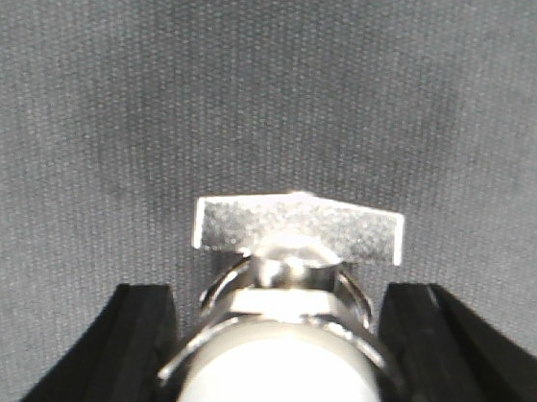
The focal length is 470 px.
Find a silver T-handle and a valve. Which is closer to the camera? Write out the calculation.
Silver T-handle: at (297, 225), depth ≈ 11.3 cm
Valve: at (278, 380), depth ≈ 7.8 cm
Depths: 7.8 < 11.3
Closer: valve
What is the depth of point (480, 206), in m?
0.173
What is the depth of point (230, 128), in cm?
16.2
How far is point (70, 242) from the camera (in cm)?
17.1
